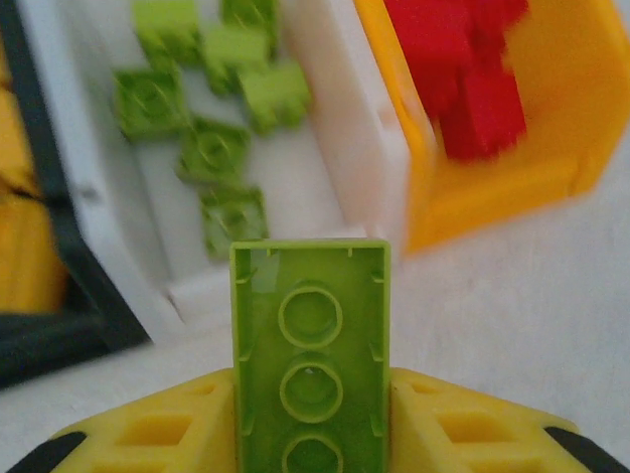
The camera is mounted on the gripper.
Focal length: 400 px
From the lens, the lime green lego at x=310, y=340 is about 3.3 inches away.
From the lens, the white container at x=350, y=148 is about 7.0 inches away.
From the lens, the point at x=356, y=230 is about 7.3 inches away.
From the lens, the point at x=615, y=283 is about 9.8 inches away.
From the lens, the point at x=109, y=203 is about 5.2 inches away.
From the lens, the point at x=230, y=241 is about 7.5 inches away.
